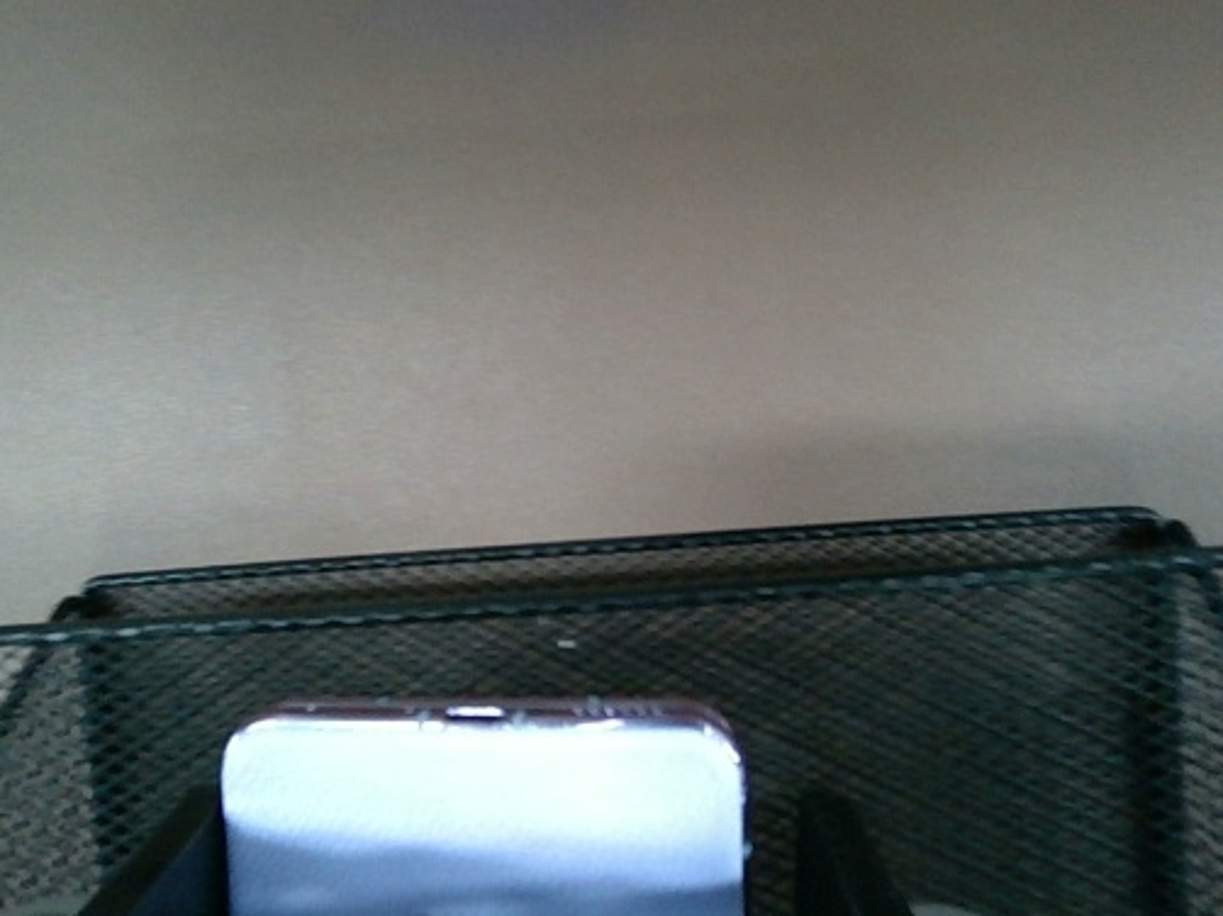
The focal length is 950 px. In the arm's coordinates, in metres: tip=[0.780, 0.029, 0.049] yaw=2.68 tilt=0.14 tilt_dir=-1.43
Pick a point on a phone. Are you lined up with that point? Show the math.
Phone: pixel (471, 875)
Going straight down, the gripper lands at: (531, 814)
Gap right in the image ~ -0.003 m
Gap up in the image ~ 0.004 m
Image right, in the arm's axes = (cos(yaw), sin(yaw)) = (cos(2.68), sin(2.68)) = (-0.895, 0.445)
Image up, in the arm's axes = (-sin(yaw), cos(yaw)) = (-0.445, -0.895)
Move = gap right * image right + gap up * image up = -0.003 * (-0.895, 0.445) + 0.004 * (-0.445, -0.895) = (0.001, -0.005) m
New position = tip + move = (0.780, 0.029) + (0.001, -0.005) = (0.781, 0.024) m
Length of the move = sqrt(0.001**2 + (-0.005)**2) = 0.005 m
Lined up (within 0.02 m)? 0.005 < 0.02, so yes
